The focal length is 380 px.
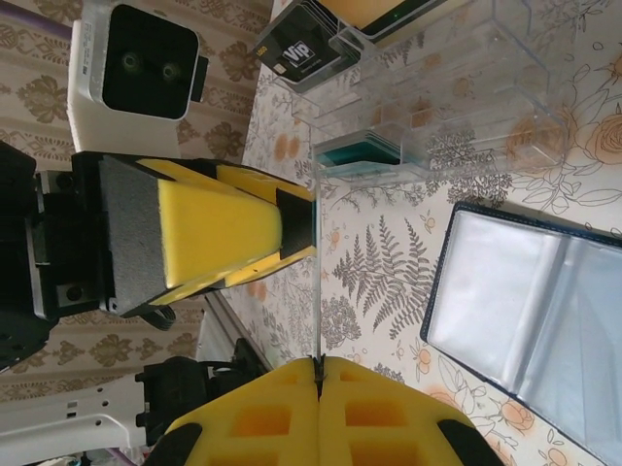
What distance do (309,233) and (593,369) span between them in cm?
15.5

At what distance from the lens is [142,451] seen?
1.295 ft

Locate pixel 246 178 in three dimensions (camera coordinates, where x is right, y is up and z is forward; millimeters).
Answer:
(-29, 24, 164)

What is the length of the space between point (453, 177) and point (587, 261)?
0.353 ft

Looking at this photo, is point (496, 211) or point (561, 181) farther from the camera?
point (496, 211)

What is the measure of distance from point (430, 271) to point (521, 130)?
0.113 m

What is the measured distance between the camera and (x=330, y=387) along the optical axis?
7.4cm

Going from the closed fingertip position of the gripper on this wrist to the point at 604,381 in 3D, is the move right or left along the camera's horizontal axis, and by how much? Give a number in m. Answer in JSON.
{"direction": "right", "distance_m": 0.135}

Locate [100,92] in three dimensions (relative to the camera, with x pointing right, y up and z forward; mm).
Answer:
(-88, 58, 155)

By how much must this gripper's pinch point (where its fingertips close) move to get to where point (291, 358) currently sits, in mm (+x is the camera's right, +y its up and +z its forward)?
(-28, -113, 354)

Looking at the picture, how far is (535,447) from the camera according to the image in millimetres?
208

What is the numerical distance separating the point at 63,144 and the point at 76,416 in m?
0.409

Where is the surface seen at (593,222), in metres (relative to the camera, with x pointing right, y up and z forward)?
(0.145, 0.005, 0.195)

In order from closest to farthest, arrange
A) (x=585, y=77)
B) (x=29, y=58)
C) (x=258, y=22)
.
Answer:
(x=585, y=77) < (x=29, y=58) < (x=258, y=22)

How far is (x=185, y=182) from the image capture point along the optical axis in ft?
0.396

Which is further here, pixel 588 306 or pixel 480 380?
pixel 480 380

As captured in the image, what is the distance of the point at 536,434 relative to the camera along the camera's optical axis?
0.208 m

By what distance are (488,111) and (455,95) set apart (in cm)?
3.5

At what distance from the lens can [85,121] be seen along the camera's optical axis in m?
0.157

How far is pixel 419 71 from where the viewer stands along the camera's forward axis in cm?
31.3

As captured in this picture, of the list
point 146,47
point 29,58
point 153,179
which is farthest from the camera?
point 29,58

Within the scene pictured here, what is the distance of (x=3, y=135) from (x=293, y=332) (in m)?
0.505

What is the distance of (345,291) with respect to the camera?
14.59 inches

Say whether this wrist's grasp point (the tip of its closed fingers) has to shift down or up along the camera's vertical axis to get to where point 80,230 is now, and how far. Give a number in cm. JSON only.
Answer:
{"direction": "up", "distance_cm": 3.6}

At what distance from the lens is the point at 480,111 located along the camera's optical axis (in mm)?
259

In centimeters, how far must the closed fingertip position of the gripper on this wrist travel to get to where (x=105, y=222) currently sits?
10.5
